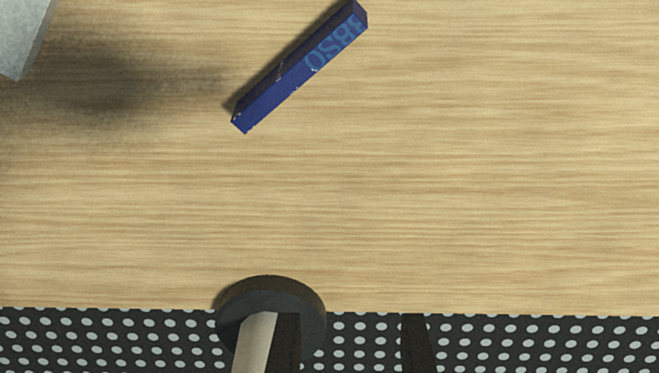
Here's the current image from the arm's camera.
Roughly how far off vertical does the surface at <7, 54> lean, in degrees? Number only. 90
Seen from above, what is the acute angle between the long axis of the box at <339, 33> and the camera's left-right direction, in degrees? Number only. 43
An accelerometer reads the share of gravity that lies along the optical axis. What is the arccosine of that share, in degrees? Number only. 35
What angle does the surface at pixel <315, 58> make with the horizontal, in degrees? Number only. 0
